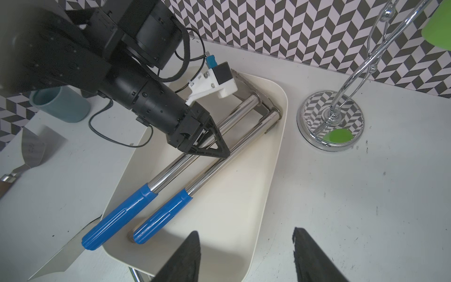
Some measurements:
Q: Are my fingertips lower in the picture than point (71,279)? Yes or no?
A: No.
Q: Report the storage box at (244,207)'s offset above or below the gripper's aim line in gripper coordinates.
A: You'd move 162 millimetres down.
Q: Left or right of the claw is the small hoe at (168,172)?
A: Left, no doubt.
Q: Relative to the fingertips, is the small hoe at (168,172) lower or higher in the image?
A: In the image, the small hoe at (168,172) appears higher than the fingertips.
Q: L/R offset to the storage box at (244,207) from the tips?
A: Estimate: 20 millimetres to the right.
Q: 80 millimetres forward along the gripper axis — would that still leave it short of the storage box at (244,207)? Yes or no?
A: Yes
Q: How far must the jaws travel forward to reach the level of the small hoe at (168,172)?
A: About 171 millimetres, forward only.
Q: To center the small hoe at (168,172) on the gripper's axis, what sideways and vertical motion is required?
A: The gripper should go 120 millimetres to the left and 80 millimetres down.
